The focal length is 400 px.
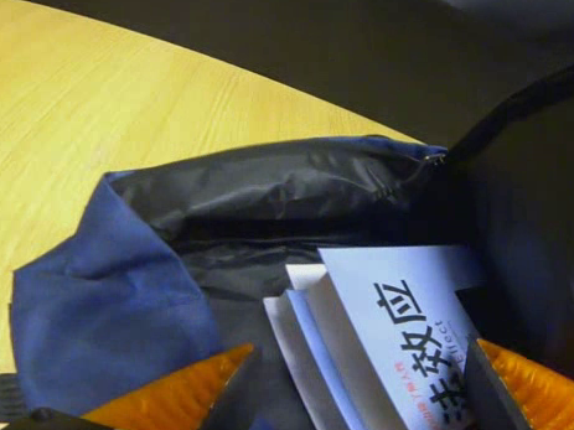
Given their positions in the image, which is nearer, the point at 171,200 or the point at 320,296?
the point at 320,296

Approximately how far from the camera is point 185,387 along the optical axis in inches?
4.63

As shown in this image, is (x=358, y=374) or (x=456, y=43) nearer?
(x=358, y=374)

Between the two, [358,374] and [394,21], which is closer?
[358,374]

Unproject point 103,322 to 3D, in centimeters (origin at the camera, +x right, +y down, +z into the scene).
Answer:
(-8.1, 5.2, 15.1)

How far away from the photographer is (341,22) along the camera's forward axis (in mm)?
341

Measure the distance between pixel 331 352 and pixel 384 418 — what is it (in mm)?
38

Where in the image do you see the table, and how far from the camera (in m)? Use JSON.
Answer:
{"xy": [46, 117], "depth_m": 0.247}

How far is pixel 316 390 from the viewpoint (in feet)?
0.49

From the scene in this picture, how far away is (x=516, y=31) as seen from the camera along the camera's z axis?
12.14 inches

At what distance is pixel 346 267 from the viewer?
6.23 inches

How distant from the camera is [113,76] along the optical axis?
313 mm

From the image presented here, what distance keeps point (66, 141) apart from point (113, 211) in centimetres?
12.3

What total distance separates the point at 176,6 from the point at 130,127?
0.576ft

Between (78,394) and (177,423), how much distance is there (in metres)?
0.06

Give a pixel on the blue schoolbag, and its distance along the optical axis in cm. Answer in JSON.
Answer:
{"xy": [94, 304], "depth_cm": 15.3}

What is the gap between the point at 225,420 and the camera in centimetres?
10.7

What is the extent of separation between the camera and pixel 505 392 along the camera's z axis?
98mm

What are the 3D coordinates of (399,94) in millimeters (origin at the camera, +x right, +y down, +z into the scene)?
(122, -152, 403)
